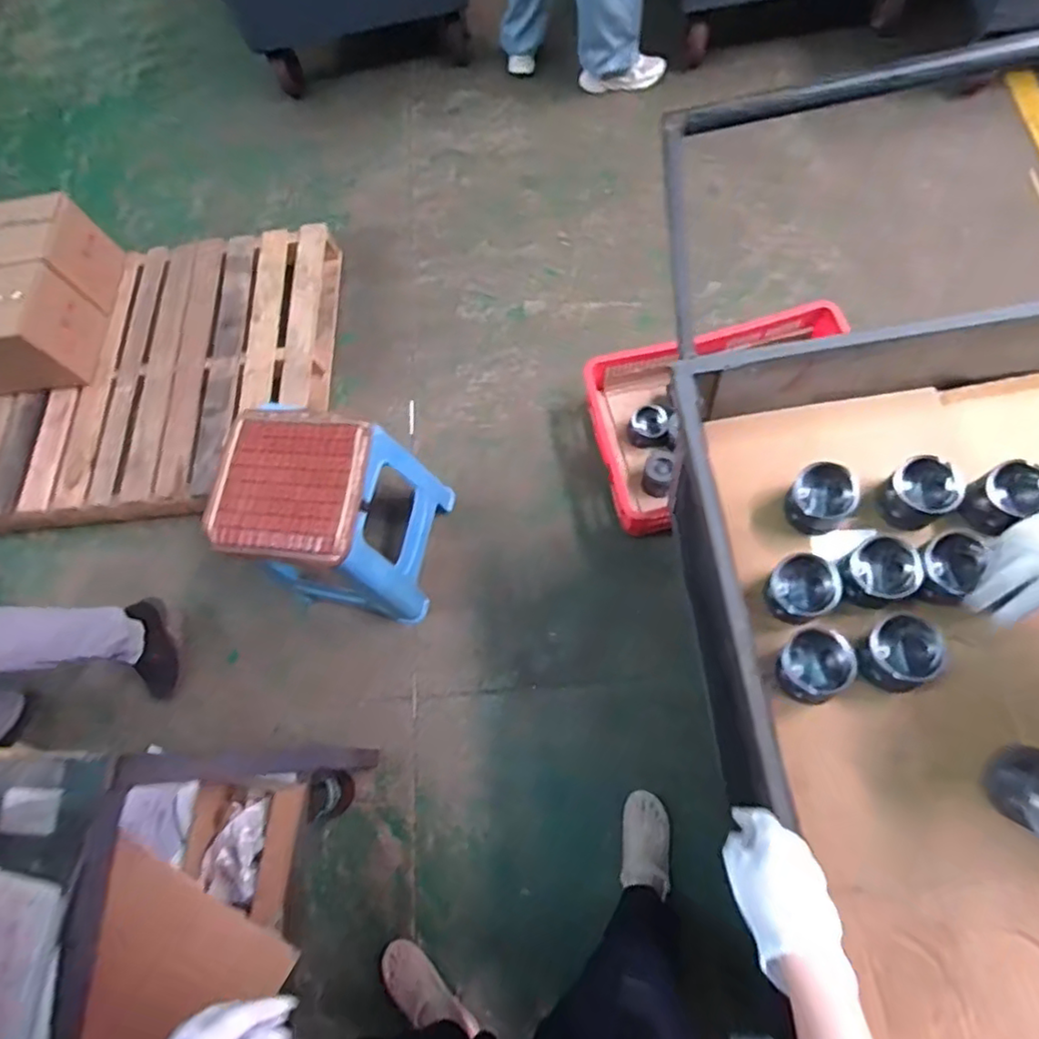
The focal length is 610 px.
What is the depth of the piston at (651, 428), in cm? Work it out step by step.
Edge pixels: (649, 403), (649, 448)
Actual size: about 11.3 cm
Size in the image = 448 - 403 = 45 px
Distance = focal length * actual size / size in the image = 610 * 11.3 / 45 = 153.2 cm
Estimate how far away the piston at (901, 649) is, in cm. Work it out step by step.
Edge pixels: (857, 652), (946, 652)
Actual size: about 11.5 cm
Size in the image = 946 - 857 = 89 px
Distance = focal length * actual size / size in the image = 610 * 11.5 / 89 = 78.8 cm
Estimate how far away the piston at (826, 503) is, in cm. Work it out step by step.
Edge pixels: (784, 498), (859, 498)
Actual size: about 10.9 cm
Size in the image = 859 - 784 = 75 px
Distance = focal length * actual size / size in the image = 610 * 10.9 / 75 = 88.7 cm
